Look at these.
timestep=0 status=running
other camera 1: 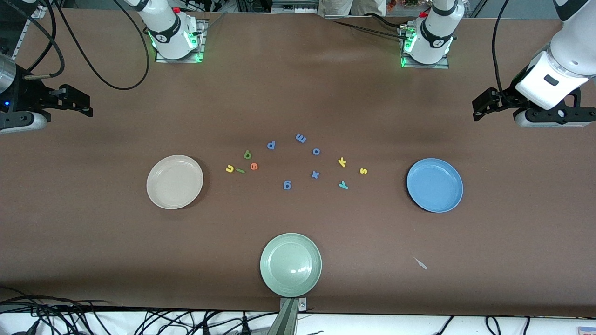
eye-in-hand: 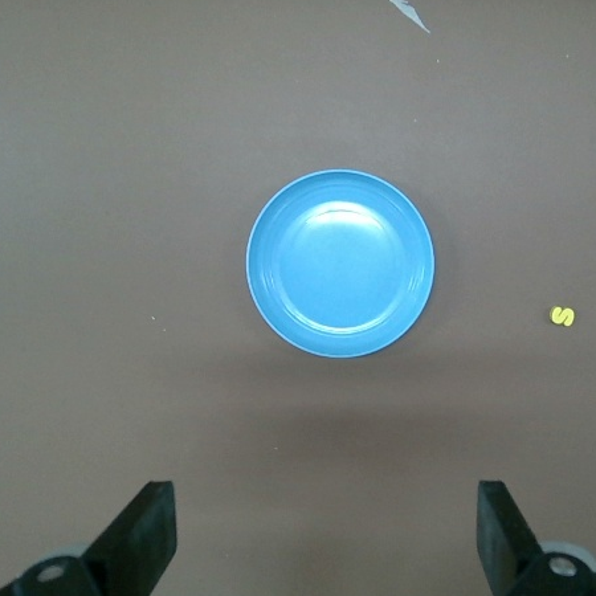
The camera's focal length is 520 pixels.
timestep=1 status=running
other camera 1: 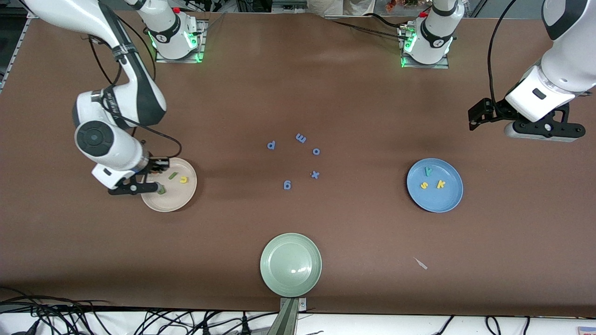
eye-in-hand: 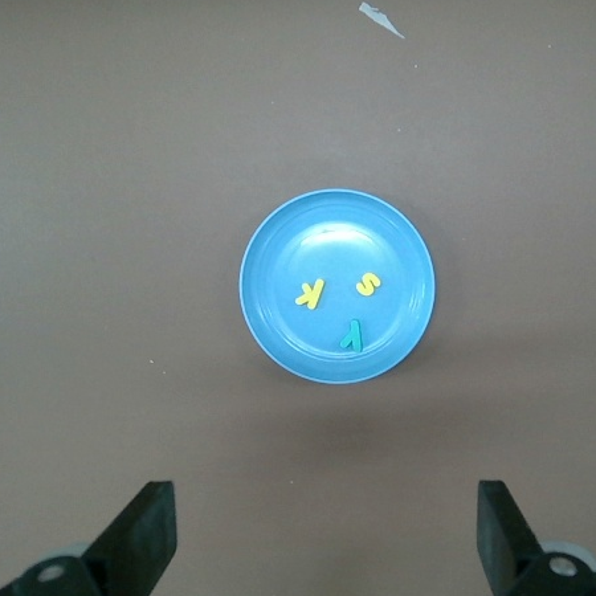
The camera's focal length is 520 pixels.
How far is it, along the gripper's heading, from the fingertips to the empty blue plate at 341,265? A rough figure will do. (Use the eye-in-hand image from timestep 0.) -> 40 centimeters
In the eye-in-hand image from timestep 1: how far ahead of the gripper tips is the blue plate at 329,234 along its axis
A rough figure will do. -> 37 centimeters
